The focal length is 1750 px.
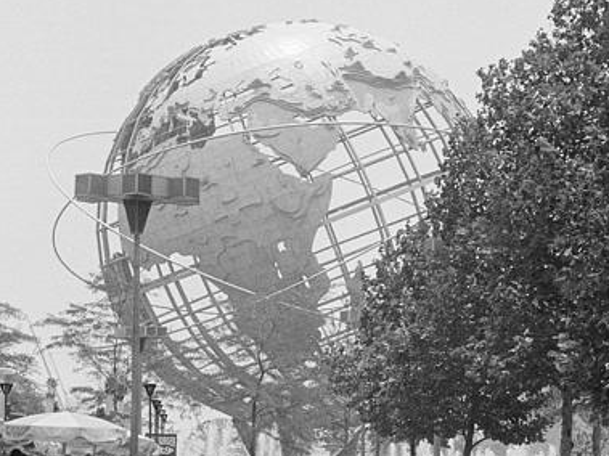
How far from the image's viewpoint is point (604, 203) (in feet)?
70.8

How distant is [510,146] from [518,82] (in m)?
4.17

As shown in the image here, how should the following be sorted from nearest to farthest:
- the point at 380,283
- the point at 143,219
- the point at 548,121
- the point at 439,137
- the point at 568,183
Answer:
1. the point at 568,183
2. the point at 548,121
3. the point at 143,219
4. the point at 380,283
5. the point at 439,137

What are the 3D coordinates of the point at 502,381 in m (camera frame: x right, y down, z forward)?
(4.11, 3.19, 36.19)

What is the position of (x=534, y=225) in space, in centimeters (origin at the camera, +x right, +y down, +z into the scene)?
(388, -4, 2944)

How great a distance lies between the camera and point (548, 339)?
33196 millimetres

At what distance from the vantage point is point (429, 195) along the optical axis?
4815 cm

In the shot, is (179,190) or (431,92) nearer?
(179,190)

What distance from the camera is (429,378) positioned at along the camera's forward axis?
45985 millimetres

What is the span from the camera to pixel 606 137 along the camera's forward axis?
2145cm

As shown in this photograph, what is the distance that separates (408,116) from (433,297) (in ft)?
89.2

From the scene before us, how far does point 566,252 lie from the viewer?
71.5 ft

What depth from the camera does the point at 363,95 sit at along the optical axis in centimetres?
7231

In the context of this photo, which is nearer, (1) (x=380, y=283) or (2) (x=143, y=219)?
(2) (x=143, y=219)

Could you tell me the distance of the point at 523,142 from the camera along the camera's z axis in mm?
31770

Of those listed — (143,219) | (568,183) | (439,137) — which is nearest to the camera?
(568,183)

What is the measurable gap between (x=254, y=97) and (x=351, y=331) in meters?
11.7

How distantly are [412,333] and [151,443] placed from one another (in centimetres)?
1227

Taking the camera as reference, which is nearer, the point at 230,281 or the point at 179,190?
the point at 179,190

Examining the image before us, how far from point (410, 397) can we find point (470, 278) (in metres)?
8.12

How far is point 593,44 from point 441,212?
22233mm

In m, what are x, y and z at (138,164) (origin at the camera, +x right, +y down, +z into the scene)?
(-6.76, -2.59, 72.08)

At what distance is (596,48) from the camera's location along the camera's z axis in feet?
72.2
